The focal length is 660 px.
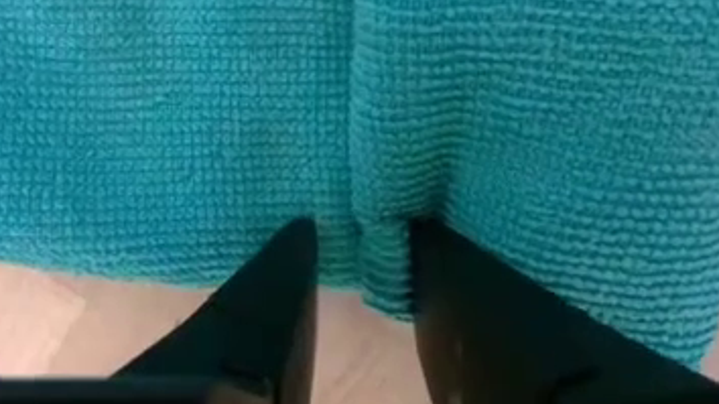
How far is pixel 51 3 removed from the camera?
3.81 inches

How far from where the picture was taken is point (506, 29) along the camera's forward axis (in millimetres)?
94

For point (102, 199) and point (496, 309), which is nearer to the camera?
point (496, 309)

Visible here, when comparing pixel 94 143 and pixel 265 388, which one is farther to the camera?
pixel 94 143

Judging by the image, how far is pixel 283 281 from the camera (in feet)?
0.268

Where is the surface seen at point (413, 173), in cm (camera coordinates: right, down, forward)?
(0.8, -0.4, 10.1)

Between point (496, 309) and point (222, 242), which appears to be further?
point (222, 242)

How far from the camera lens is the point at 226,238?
10.6cm

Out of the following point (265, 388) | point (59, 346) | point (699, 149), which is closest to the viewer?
point (265, 388)

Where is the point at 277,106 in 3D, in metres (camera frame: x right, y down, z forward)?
(-0.013, -0.015, 0.103)

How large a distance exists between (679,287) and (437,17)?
0.177 ft

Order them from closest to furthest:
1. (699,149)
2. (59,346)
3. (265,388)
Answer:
1. (265,388)
2. (699,149)
3. (59,346)

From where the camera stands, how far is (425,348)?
9.6 centimetres

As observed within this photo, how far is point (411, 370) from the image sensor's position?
11.9 centimetres

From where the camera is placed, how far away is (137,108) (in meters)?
0.102

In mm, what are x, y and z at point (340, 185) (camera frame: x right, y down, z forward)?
(-3, -3, 105)

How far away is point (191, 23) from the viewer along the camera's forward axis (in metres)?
0.099

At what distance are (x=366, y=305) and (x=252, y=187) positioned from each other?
0.095ft

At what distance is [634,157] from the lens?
98 mm

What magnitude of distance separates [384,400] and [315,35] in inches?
2.57

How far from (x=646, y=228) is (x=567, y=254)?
0.038ft

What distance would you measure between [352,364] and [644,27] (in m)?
0.072
